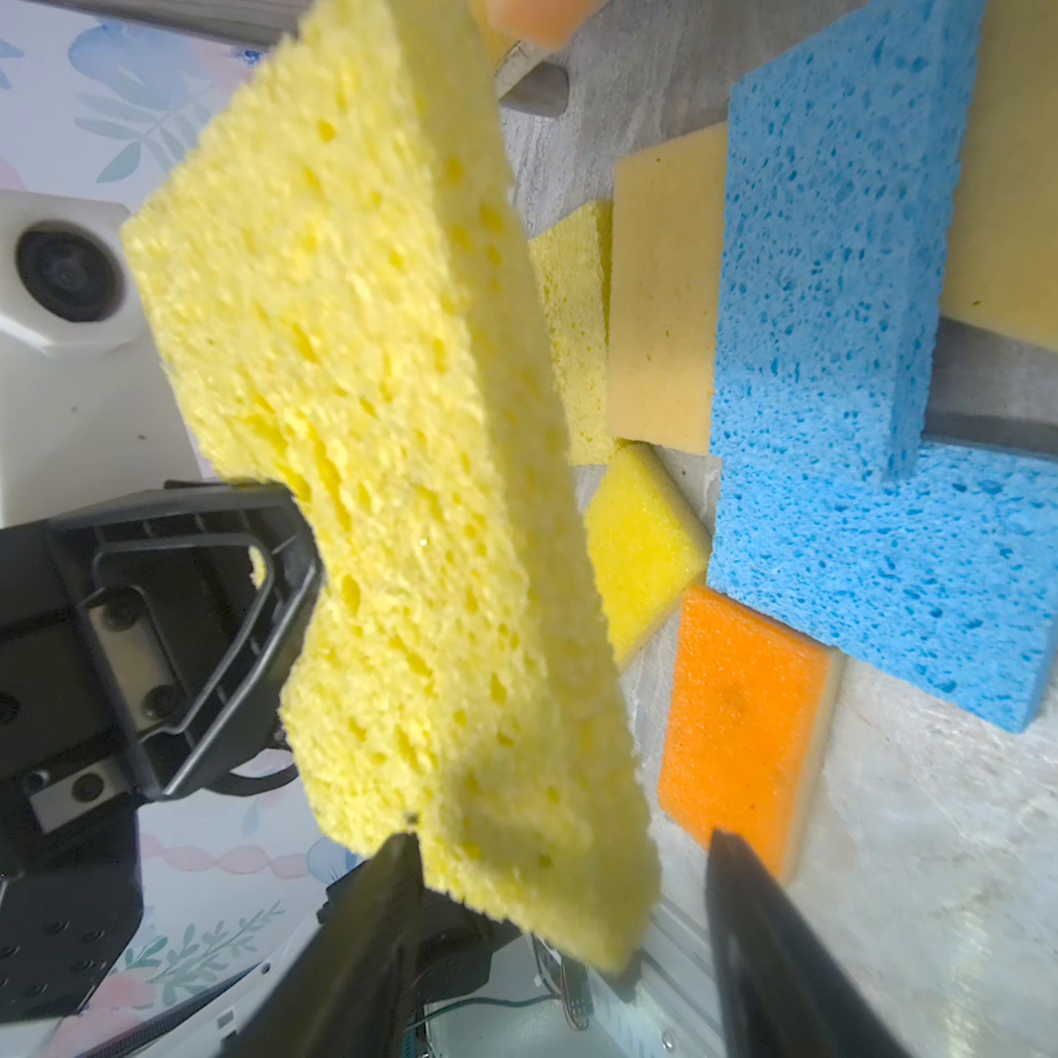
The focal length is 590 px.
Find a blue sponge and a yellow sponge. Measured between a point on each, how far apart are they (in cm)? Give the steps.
Blue sponge: pixel (921, 570), depth ≈ 19.0 cm
Yellow sponge: pixel (651, 541), depth ≈ 28.4 cm
Offset in the image plane ≈ 7.4 cm
Depth offset = 28.4 − 19.0 = 9.4 cm
Straight-line distance = √(offset in the image plane² + depth offset²) = √(7.4² + 9.4²) = 12.0 cm
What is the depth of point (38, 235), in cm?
14.2
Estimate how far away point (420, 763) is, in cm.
9.9
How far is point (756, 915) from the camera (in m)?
0.072
